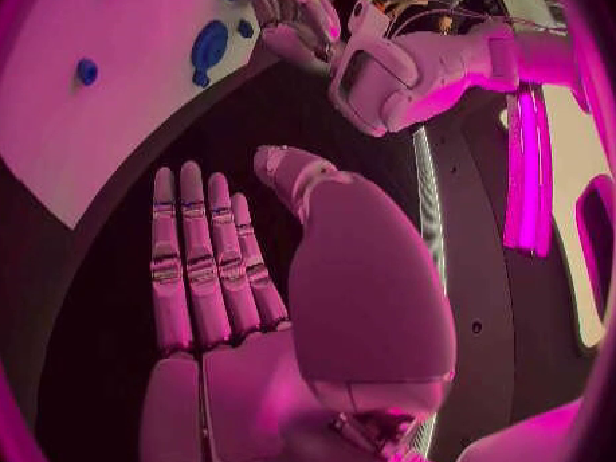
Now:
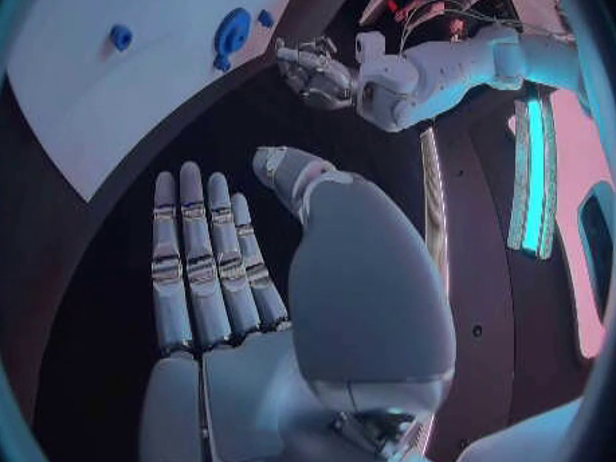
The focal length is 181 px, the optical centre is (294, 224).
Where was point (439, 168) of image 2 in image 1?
[432, 167]
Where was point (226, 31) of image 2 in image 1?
[202, 45]
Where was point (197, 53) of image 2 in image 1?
[174, 71]
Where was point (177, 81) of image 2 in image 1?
[155, 101]
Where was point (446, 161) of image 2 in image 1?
[438, 159]
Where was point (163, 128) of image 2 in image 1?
[145, 148]
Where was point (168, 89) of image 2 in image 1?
[145, 110]
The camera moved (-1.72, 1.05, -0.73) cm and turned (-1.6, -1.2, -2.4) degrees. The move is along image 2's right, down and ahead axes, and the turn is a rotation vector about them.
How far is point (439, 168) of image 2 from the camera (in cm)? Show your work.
In image 1: (432, 167)
Lens distortion: too large to triangulate
Estimated depth ~ 160.1 cm
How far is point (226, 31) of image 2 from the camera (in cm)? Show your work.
In image 1: (202, 45)
Lens distortion: too large to triangulate
Estimated depth ~ 17.0 cm
